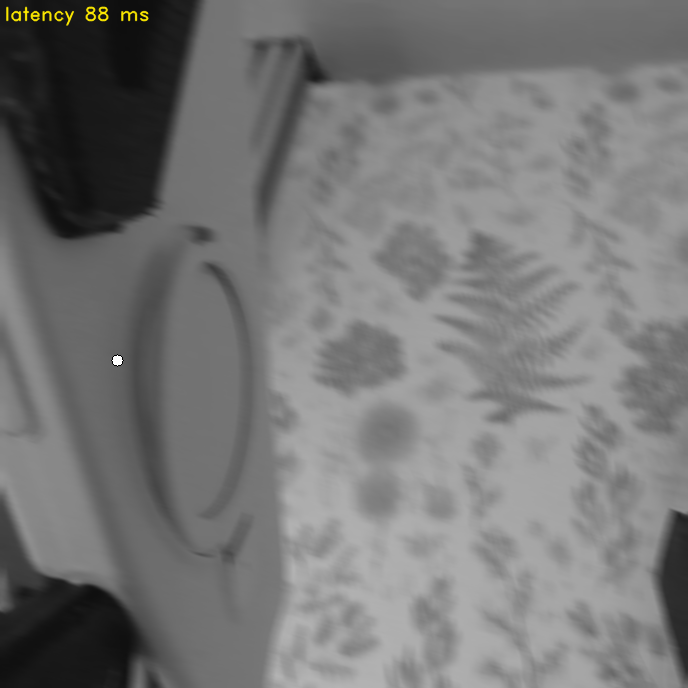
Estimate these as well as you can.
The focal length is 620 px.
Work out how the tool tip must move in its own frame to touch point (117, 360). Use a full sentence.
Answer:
Getting the fingertips onto point (117, 360) requires moving 3.8 cm to the left, 3.8 cm up and 0.5 cm back.
